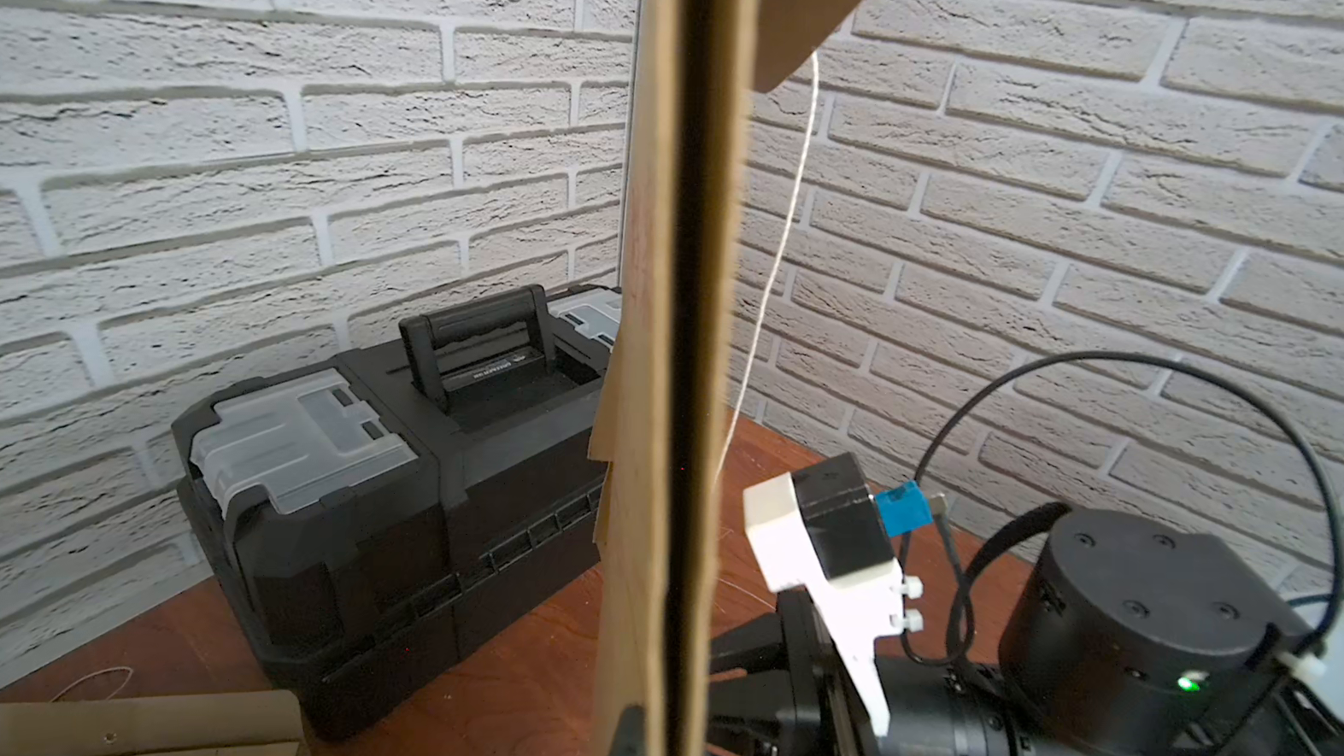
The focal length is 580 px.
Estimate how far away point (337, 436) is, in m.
0.380
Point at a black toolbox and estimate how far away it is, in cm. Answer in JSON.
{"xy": [392, 482], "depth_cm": 35.3}
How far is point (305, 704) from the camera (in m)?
0.363
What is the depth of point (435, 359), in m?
0.428
